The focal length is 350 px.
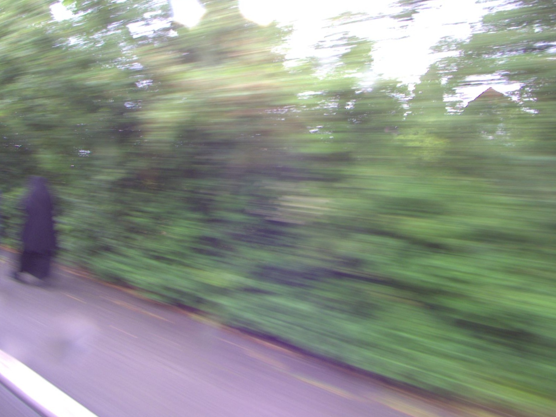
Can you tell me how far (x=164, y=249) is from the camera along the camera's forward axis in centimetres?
487

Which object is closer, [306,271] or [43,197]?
[306,271]

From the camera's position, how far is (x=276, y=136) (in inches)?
122

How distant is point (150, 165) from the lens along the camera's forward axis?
5.07 m

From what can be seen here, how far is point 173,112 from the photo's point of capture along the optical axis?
3849 millimetres

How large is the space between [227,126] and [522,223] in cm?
283

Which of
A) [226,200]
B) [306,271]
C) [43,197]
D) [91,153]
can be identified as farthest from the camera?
[91,153]

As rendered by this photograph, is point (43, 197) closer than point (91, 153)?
Yes

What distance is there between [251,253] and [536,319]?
2.70 meters

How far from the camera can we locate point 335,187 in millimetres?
4004

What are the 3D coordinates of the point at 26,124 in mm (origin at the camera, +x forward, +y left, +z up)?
(5677, 4026, 1288)

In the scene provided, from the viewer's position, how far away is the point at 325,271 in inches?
153

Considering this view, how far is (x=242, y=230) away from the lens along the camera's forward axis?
4.36 meters

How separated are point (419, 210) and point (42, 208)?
199 inches

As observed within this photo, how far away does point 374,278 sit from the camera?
3813mm

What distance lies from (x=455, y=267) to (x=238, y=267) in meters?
2.58

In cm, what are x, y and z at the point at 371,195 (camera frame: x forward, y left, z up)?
(329, -88, 11)

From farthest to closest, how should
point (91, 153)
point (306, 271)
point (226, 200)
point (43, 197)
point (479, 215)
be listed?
point (91, 153)
point (43, 197)
point (226, 200)
point (306, 271)
point (479, 215)

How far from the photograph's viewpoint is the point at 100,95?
5.06m

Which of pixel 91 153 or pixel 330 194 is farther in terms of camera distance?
pixel 91 153

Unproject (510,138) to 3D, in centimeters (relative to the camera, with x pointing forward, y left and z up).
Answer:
(328, -216, 62)

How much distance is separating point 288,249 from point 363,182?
1408 millimetres

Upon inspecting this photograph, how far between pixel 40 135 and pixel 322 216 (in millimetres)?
6403
